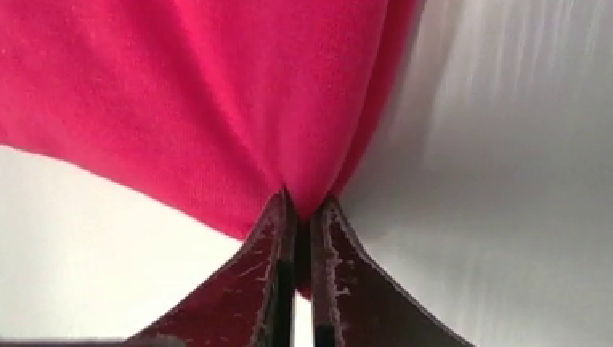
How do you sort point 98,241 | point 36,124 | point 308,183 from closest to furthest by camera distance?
point 308,183, point 36,124, point 98,241

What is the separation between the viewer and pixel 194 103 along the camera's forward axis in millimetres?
151

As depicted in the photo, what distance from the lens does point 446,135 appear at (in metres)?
0.131

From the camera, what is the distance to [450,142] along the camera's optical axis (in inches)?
5.14

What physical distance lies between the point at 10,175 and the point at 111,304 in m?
0.051

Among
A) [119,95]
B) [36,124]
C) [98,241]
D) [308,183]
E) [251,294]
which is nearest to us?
[251,294]

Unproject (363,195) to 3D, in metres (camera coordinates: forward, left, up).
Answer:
(0.147, -0.012, -0.004)

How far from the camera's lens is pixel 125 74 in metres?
0.157

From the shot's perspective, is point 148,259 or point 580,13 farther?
point 148,259

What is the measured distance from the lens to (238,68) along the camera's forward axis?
0.140 m

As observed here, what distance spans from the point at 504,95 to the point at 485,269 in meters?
0.037

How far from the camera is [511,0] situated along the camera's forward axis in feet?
0.372

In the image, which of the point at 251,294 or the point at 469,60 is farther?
the point at 469,60

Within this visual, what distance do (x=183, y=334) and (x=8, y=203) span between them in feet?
0.552

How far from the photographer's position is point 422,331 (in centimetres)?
8.0

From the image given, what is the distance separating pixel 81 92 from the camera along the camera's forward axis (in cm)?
16.8

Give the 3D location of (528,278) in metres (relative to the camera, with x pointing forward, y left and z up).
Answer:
(0.133, -0.043, -0.020)

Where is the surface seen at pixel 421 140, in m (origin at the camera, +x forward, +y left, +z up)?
(0.134, -0.022, 0.007)

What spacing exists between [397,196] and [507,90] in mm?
34

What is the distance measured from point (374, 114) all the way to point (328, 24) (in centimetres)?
2.2

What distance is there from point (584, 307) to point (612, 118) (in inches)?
1.49

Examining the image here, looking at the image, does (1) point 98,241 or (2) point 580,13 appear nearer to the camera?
(2) point 580,13

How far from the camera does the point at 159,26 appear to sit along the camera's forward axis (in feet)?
0.484
